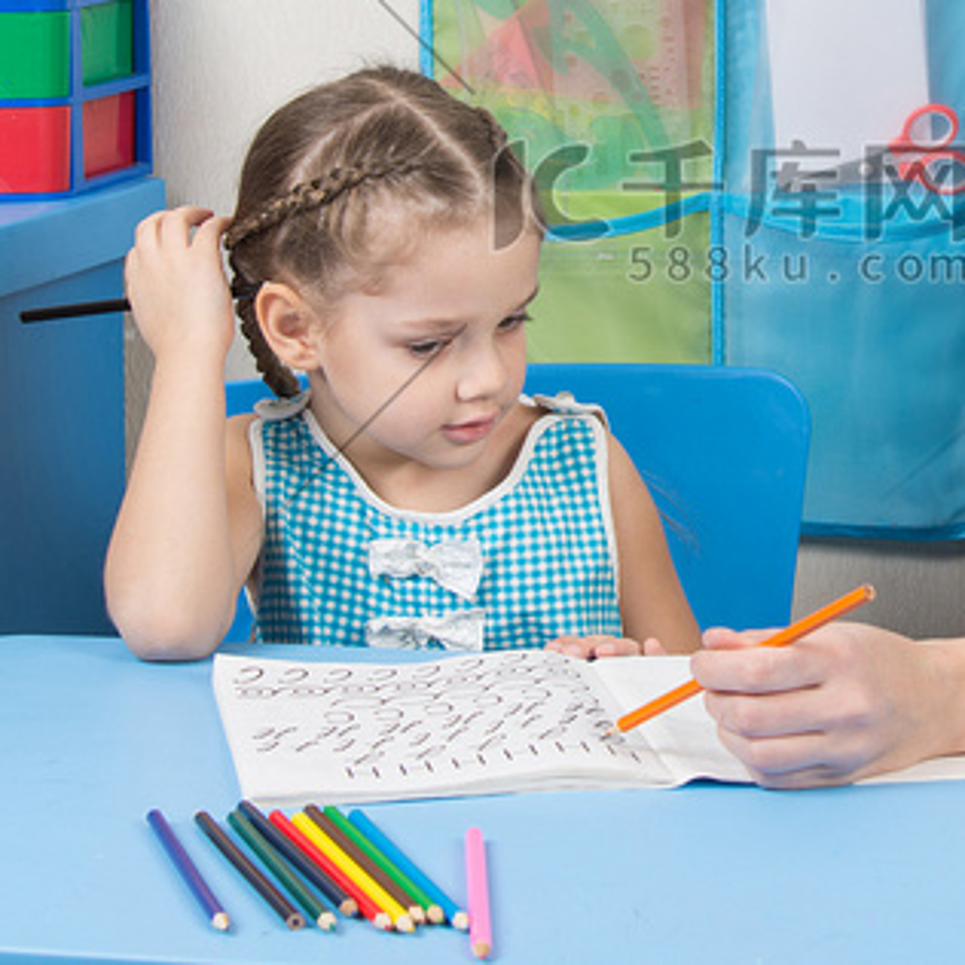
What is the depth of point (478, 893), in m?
0.739
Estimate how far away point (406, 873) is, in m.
0.758
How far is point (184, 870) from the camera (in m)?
0.752
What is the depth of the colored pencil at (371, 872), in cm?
75.9
